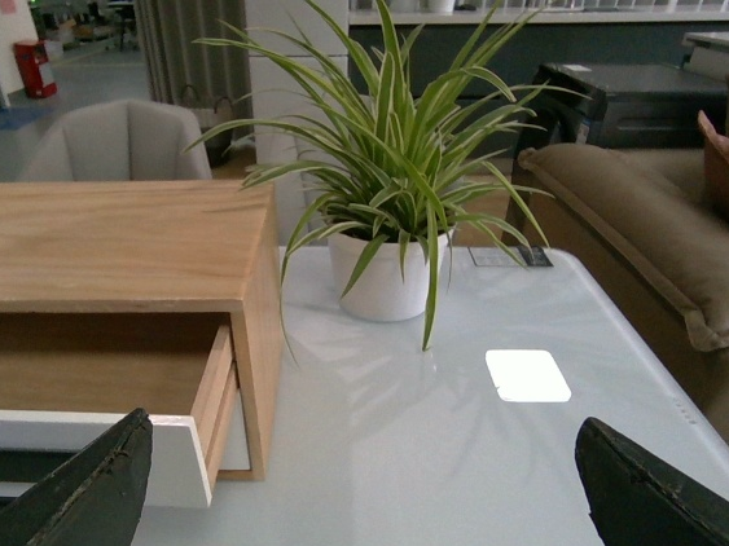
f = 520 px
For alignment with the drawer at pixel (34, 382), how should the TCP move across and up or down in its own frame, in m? Left: 0.249 meters, down: 0.192 meters.
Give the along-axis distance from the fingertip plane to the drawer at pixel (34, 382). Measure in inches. 10.5 inches.
